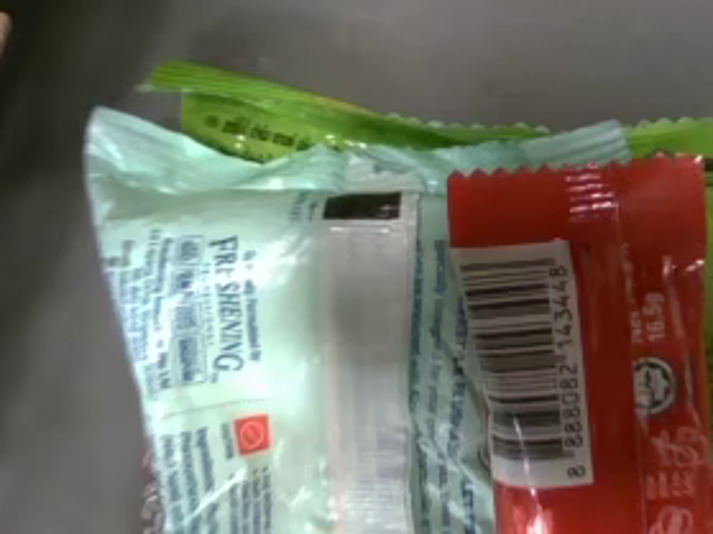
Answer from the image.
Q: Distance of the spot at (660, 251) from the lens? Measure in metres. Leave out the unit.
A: 0.106
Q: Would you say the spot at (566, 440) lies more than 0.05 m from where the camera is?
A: yep
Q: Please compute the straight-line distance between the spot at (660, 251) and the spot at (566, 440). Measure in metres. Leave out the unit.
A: 0.028
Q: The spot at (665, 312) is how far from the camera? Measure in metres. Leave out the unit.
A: 0.107
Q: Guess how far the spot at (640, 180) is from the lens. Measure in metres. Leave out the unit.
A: 0.106
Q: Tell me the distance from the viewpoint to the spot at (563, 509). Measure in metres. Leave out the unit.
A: 0.108
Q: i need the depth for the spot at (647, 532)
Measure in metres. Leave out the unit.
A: 0.107
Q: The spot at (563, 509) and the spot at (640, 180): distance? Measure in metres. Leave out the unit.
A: 0.045
